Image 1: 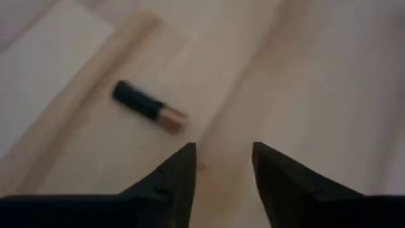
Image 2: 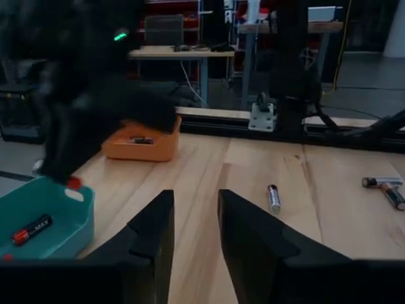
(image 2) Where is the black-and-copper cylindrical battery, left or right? right
